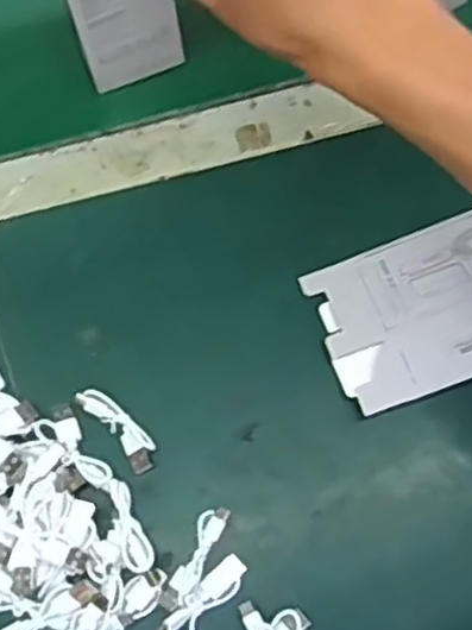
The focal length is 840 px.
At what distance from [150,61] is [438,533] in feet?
1.146

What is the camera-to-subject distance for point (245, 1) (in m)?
0.389

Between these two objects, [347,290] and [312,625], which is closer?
[312,625]

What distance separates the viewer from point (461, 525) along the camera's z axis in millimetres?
492

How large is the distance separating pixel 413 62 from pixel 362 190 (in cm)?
18.4

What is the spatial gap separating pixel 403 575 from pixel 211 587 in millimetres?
114

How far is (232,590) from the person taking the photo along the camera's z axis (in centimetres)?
47.1

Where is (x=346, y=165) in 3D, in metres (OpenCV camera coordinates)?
(0.072, -0.097, 0.569)

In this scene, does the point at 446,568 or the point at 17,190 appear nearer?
the point at 446,568

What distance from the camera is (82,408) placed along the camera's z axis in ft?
1.643

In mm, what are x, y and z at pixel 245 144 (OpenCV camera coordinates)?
(6, -110, 564)

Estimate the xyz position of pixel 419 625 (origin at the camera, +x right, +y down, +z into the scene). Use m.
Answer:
(0.106, 0.180, 0.475)

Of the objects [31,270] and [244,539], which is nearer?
[244,539]

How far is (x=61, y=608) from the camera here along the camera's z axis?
0.455m

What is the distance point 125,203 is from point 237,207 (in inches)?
2.94

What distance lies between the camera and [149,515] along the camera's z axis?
0.487 m

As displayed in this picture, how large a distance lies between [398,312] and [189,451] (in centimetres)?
15.1

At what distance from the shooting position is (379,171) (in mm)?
567

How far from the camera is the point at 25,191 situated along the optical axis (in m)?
0.554

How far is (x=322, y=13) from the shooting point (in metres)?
0.387

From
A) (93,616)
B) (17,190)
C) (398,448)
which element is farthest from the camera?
(17,190)

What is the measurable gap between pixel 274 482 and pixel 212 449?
4.2 cm

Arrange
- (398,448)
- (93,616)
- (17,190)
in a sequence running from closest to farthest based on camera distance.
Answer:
(93,616), (398,448), (17,190)
